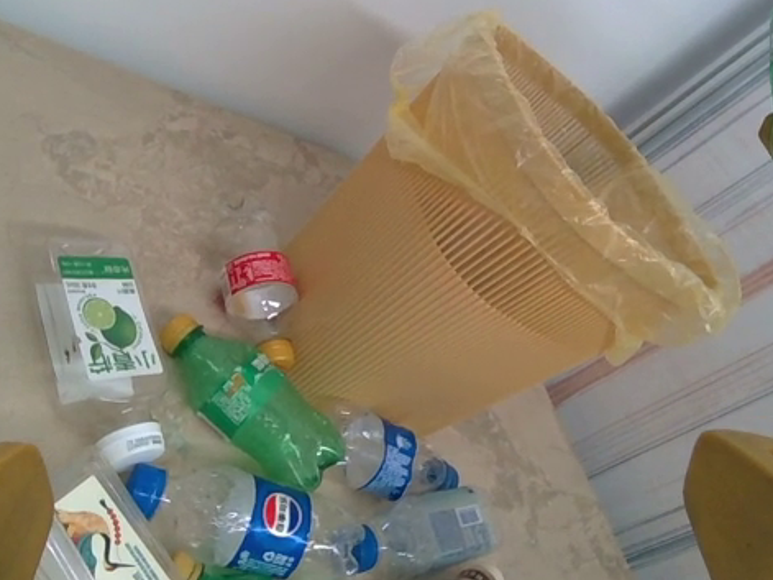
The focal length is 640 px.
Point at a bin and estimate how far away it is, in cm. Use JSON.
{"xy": [445, 285], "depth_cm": 44.8}
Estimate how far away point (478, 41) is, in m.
0.453
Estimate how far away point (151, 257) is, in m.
0.536
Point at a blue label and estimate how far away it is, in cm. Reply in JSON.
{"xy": [268, 518], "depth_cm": 39.4}
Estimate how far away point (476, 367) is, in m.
0.500
